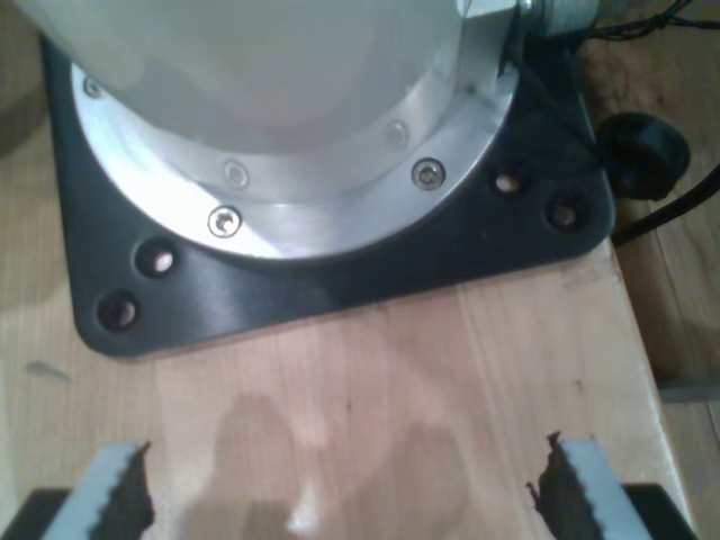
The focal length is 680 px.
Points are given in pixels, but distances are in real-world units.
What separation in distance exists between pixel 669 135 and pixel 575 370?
0.066 meters

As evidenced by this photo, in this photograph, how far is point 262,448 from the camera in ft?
0.595

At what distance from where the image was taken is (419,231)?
0.185 metres

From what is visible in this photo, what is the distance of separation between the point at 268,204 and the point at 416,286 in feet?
0.147

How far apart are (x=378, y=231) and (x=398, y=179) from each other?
1.4cm

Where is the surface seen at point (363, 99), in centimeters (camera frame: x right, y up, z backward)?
(0.1, 3.5, -13.9)

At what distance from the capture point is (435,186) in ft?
0.578

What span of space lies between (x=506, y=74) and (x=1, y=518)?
17.6cm

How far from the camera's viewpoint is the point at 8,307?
19.5cm

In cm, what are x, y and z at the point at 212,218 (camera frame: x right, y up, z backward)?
(-3.9, 1.5, -17.9)

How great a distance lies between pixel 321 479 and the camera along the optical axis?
0.179 metres

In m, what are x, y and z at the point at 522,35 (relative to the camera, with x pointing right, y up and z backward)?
(0.037, 0.055, -0.160)

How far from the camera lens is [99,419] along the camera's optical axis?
0.611 feet

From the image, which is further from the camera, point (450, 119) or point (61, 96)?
point (61, 96)

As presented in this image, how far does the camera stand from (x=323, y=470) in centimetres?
17.9

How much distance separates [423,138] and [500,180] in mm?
27

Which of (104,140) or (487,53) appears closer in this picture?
(487,53)

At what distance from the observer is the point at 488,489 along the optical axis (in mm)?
176

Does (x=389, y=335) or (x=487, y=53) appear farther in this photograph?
(x=389, y=335)

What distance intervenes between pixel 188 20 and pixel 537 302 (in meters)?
0.119

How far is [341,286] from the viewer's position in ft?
0.606
